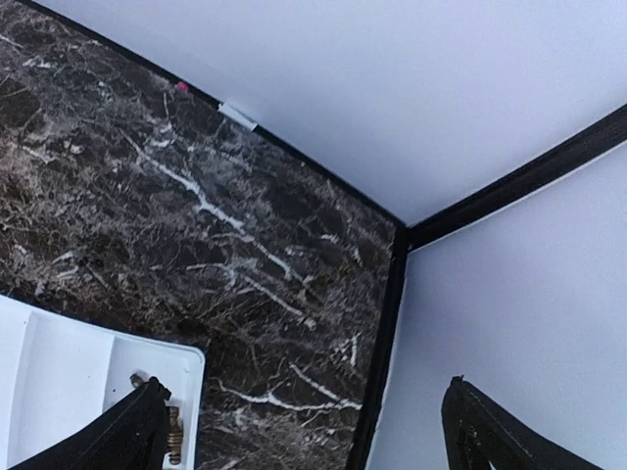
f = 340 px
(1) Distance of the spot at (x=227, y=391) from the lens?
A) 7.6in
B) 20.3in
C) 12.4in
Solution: C
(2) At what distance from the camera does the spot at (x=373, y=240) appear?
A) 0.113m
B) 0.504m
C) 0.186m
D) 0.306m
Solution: B
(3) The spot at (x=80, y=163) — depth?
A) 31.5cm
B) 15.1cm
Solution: A
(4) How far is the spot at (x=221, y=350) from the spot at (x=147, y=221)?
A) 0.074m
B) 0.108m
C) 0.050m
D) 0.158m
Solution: D
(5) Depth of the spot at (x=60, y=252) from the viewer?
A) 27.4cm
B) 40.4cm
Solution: A
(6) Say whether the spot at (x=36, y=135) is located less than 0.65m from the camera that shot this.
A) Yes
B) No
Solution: A
